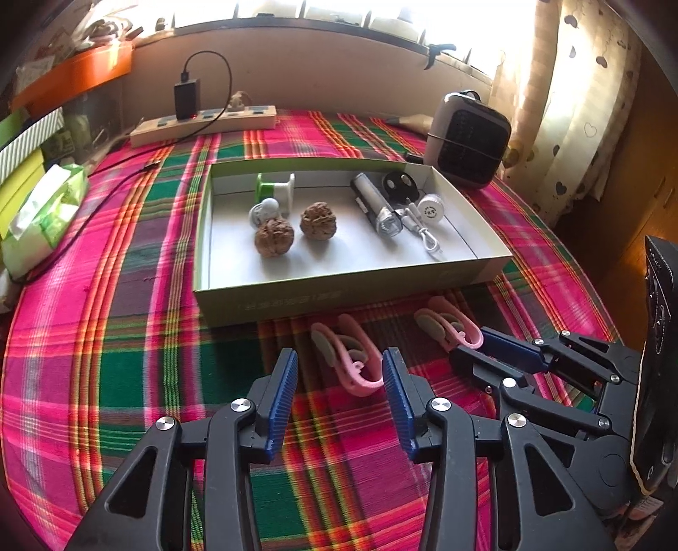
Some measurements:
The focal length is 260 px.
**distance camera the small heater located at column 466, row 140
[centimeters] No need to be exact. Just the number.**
28

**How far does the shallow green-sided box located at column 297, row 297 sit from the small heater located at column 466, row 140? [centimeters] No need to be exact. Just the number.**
31

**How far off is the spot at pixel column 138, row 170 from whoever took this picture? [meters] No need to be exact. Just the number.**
0.22

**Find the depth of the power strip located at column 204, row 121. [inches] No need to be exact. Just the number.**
12

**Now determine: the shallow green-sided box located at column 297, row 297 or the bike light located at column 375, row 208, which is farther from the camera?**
bike light

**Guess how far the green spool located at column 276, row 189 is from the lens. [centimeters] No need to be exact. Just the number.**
20

